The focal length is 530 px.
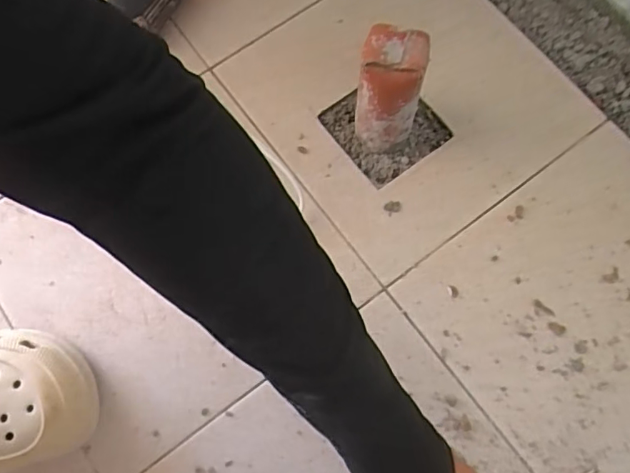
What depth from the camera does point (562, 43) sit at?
0.593m

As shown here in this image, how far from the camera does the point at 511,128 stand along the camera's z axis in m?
0.544

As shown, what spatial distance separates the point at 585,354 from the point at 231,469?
1.077 ft

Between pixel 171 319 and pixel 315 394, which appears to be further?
pixel 171 319

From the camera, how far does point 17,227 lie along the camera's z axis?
516 mm

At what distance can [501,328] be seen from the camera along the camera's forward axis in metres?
0.488

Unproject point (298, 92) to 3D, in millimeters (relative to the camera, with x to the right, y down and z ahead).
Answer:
(-18, -153, 565)

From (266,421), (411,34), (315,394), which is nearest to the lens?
(315,394)

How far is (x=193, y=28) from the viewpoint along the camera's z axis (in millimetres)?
576

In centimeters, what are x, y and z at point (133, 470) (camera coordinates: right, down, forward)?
(-15.6, 20.1, 45.7)

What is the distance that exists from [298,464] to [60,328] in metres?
0.250

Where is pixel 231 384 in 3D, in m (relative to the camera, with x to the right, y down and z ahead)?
(-0.074, 0.132, 0.475)

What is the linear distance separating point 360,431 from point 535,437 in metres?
0.247

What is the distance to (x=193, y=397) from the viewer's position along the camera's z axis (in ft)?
1.551

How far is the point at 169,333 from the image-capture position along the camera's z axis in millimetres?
491

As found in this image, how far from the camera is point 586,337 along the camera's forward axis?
48.2 centimetres

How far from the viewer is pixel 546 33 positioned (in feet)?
1.955

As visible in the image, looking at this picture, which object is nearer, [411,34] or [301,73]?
[411,34]

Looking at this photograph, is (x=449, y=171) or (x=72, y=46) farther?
(x=449, y=171)

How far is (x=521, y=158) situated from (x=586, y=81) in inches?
5.35

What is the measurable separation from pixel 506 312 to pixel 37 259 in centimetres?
44.4

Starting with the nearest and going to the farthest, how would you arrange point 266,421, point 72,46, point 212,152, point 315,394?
point 72,46 < point 212,152 < point 315,394 < point 266,421

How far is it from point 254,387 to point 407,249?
0.192 metres
